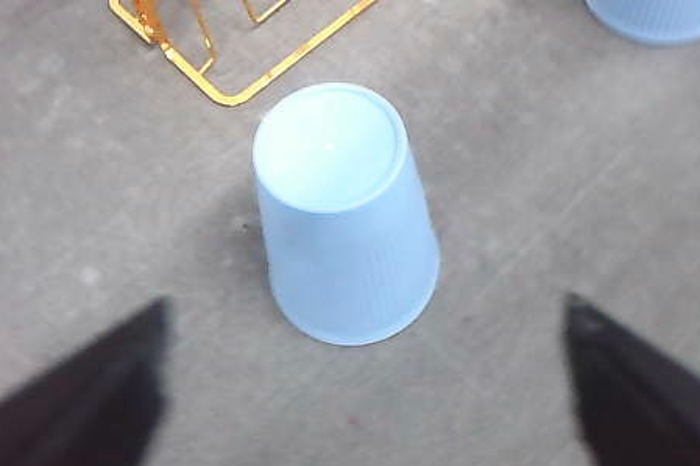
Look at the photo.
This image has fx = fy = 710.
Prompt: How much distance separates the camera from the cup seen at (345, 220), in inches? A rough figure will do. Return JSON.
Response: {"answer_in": 10}

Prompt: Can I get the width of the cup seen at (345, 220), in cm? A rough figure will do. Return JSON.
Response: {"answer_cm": 7}

